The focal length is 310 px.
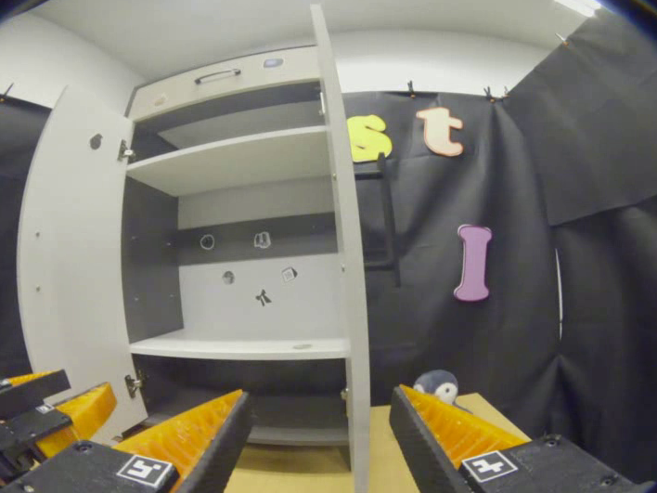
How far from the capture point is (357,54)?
4.059 ft

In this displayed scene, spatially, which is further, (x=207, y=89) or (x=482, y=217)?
(x=482, y=217)

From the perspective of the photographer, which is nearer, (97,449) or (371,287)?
(97,449)

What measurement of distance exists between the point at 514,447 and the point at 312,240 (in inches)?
28.69

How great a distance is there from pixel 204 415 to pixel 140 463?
0.172 ft

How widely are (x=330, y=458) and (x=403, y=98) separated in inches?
57.55

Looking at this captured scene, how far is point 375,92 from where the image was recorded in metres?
1.151

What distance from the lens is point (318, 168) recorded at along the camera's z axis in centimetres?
73.1

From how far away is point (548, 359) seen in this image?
894 mm

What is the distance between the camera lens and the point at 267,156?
625mm

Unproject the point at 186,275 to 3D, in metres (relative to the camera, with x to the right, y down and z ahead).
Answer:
(-0.408, 0.087, 0.790)

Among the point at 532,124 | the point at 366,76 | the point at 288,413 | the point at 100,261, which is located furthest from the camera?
the point at 366,76

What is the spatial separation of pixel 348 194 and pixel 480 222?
3.053 ft

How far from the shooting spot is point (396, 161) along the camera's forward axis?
1.083m

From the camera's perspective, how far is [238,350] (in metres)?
0.511

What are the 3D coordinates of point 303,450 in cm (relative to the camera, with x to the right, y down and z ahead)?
(-5.2, 55.7, 56.1)

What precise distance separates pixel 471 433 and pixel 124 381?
0.667 metres

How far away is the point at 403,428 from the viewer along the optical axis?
110mm

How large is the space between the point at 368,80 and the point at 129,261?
50.57 inches

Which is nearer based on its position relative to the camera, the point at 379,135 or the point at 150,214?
the point at 150,214

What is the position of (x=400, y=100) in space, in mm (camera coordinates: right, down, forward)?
(318, -728, 1135)

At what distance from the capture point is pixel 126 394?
455 millimetres

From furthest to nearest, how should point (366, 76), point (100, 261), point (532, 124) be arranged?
1. point (366, 76)
2. point (532, 124)
3. point (100, 261)
